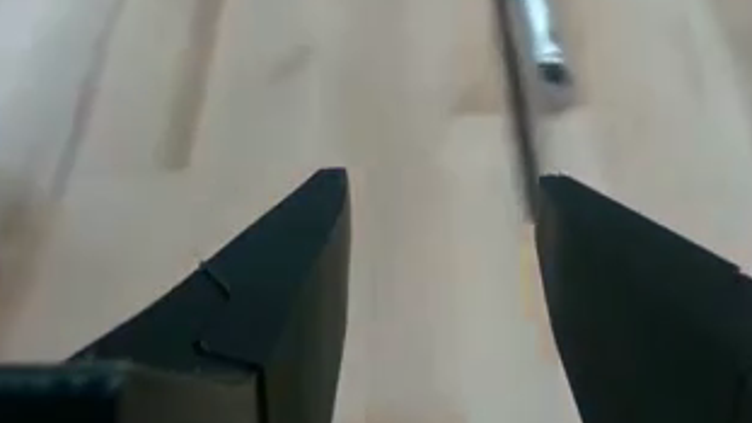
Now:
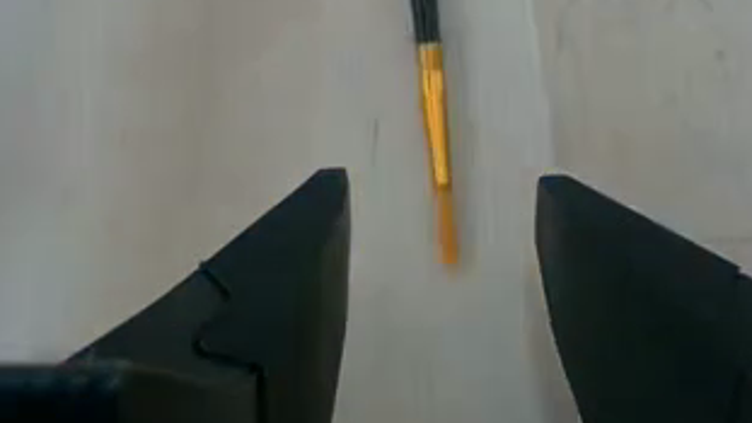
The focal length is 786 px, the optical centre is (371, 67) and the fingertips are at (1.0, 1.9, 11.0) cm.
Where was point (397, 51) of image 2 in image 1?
[507, 230]
